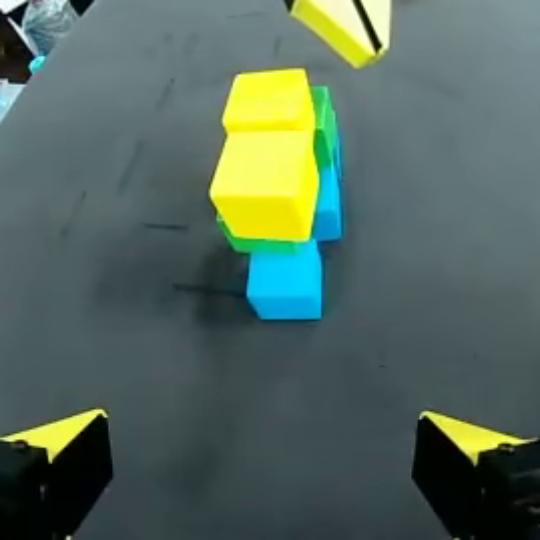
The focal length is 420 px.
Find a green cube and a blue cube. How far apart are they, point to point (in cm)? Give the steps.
Green cube: pixel (261, 243), depth ≈ 16.6 cm
Blue cube: pixel (284, 290), depth ≈ 18.4 cm
Gap in the image plane ≈ 2.2 cm
Depth gap = 18.4 − 16.6 = 1.8 cm
Total distance = √(gap in the image plane² + depth gap²) = √(2.2² + 1.8²) = 2.8 cm
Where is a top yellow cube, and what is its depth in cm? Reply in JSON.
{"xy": [270, 99], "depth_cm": 15.6}
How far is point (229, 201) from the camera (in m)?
0.144
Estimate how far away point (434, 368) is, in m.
0.181
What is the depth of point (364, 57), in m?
0.155
